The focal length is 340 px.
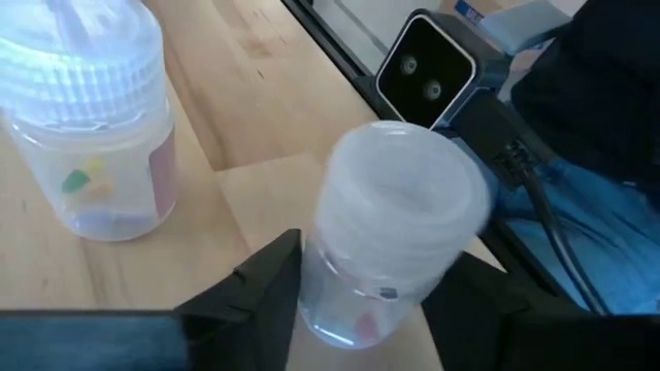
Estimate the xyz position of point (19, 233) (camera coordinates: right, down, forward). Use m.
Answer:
(-0.089, 0.013, 0.094)

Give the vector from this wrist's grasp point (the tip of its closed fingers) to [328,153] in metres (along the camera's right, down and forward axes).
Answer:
(-0.012, -0.035, 0.045)

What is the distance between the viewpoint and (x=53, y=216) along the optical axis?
0.099 m

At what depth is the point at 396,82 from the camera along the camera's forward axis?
15.8 cm

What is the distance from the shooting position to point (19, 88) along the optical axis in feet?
0.196

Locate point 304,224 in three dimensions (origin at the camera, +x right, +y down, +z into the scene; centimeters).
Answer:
(-1.0, 1.4, 12.7)

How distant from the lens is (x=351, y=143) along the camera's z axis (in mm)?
76

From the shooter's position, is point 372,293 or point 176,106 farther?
point 176,106

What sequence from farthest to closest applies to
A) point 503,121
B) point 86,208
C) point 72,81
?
point 503,121
point 86,208
point 72,81

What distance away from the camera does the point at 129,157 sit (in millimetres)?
78

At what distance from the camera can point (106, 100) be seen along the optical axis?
65 mm

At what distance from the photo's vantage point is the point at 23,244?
0.092m

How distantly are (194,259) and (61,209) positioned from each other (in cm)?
3.8

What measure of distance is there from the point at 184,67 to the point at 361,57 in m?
0.111

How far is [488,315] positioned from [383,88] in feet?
0.408

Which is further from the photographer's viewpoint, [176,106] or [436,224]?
[176,106]

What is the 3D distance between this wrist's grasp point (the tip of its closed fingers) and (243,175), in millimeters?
55

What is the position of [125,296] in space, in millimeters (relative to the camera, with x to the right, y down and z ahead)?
(-58, 30, 93)

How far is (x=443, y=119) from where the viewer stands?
0.144 m

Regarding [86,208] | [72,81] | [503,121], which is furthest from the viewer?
[503,121]

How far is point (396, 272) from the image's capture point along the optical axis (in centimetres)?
7.2

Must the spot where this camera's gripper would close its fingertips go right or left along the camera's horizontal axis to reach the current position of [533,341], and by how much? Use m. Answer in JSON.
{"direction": "right", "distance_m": 0.023}

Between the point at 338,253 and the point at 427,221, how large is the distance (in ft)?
0.068

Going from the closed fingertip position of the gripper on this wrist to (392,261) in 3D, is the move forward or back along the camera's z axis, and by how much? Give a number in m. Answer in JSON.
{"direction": "back", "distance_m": 0.040}

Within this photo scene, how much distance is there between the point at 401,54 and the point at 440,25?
0.021 meters

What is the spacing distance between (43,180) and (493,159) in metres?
0.155
